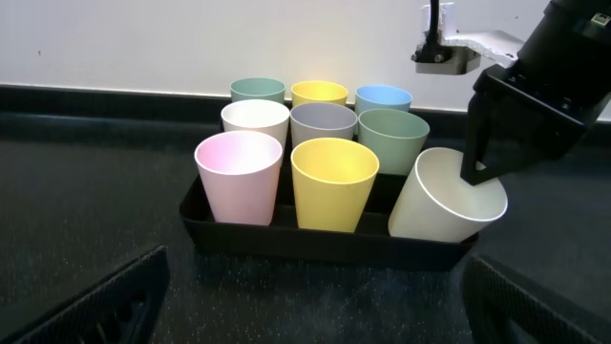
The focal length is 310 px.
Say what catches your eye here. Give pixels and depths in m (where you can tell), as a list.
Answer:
- plain cream-white tapered cup (441,195)
- tray (315,250): 0.273 m

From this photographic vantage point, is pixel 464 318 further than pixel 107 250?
No

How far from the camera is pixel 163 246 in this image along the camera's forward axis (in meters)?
0.29

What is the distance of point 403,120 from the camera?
1.189 ft

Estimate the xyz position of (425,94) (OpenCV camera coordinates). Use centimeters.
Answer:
(19.0, -11.8, 46.4)

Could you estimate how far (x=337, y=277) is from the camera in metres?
0.27

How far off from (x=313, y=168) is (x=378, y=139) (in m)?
0.08

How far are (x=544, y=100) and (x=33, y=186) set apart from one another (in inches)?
19.36

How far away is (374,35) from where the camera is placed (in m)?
0.43

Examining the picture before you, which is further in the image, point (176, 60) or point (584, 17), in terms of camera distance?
point (176, 60)

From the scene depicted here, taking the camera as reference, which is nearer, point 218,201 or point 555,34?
point 555,34

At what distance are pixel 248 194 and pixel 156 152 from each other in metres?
0.24

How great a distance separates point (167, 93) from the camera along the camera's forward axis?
49.0cm

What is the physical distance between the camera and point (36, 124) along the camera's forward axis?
0.48 meters

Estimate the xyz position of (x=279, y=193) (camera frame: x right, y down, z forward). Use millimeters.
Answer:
(-21, 22, 339)

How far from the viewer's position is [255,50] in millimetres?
449

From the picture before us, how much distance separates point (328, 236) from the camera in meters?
0.26

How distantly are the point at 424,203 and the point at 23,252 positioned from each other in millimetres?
355
